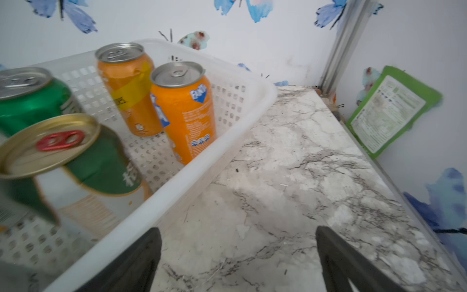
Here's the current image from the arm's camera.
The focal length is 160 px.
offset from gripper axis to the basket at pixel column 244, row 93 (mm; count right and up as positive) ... 11, 47
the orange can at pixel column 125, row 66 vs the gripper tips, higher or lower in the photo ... higher
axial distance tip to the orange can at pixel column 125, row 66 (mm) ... 147
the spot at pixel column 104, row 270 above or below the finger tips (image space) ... below
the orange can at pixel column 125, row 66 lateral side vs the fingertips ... left
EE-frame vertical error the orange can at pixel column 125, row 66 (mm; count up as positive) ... 79
